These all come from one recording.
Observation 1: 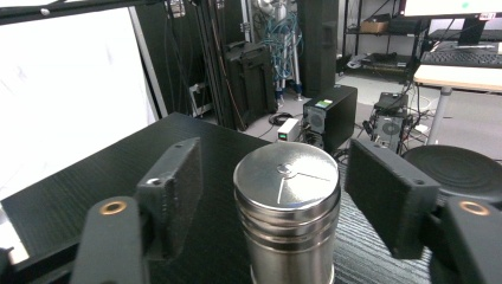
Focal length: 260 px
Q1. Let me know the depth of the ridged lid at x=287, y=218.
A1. 0.086 m

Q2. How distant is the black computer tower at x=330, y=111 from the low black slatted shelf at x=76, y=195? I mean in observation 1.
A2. 1.480 m

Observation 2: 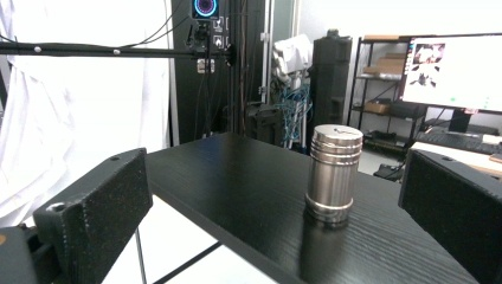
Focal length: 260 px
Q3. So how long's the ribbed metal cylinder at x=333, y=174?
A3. 0.087 m

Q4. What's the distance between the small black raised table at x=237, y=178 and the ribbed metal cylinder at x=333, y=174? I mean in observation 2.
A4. 0.126 m

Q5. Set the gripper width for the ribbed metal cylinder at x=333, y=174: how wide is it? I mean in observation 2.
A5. 0.038 m

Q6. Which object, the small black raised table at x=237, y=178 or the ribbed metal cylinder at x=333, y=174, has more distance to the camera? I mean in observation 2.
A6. the small black raised table

